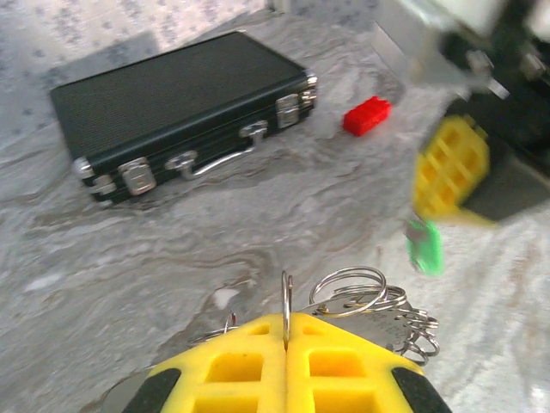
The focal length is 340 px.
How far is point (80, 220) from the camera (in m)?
0.371
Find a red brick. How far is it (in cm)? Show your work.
Position in the image: (366, 114)
Edge pixels: (346, 130), (388, 101)
Size in the image = √((388 − 346)² + (130 − 101)²) = 51 px
Physical size ≈ 7.1 cm
Depth = focal length × physical size ÷ size in the image = 340 × 7.1 ÷ 51 = 47.3 cm
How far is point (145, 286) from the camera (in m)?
0.313
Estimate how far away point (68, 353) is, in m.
0.275
